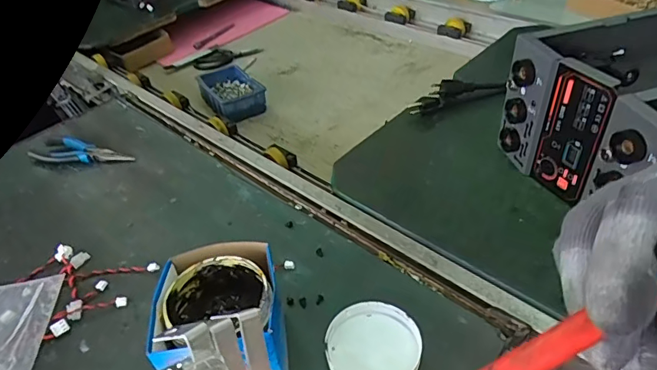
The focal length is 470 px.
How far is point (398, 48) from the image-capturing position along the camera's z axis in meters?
1.06

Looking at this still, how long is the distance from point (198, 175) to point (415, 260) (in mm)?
331

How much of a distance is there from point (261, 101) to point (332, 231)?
1.352 ft

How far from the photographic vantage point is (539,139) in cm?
54.7

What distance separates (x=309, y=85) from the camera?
1.02 m

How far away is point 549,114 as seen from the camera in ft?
1.70

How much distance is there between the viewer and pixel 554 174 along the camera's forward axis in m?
0.55

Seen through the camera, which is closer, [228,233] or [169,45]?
[228,233]

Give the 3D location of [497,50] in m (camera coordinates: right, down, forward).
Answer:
(0.315, -0.250, 0.880)

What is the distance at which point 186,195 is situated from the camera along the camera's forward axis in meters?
0.63

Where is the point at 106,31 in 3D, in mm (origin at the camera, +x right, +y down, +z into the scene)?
(-510, -352, 1080)

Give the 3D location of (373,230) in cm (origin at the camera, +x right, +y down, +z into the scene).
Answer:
(5.3, 5.3, 55.1)

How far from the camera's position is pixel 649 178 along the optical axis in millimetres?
153

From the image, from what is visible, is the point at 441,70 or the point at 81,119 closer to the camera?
the point at 81,119

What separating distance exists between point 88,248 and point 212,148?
0.726ft

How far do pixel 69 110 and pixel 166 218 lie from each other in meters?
0.44

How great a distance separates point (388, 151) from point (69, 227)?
1.394ft

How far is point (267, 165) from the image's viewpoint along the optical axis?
0.66 metres

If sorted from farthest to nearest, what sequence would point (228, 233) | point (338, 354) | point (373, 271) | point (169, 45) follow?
point (169, 45), point (228, 233), point (373, 271), point (338, 354)

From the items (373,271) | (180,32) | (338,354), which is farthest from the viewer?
(180,32)

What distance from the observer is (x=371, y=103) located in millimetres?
912

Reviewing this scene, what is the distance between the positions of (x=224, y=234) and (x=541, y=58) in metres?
0.41

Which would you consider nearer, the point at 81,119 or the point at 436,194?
the point at 436,194
